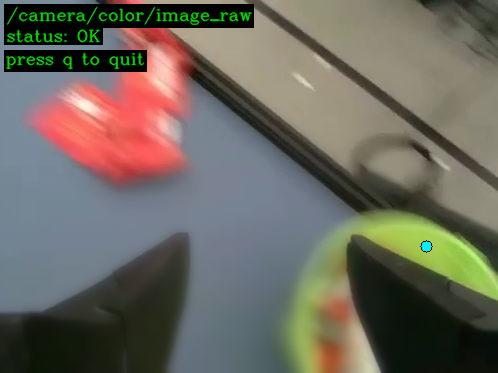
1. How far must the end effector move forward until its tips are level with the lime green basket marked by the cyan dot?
11.0 cm
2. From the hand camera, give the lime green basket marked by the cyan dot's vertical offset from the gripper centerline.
down 6.5 cm
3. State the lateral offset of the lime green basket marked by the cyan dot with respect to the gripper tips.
right 12.1 cm
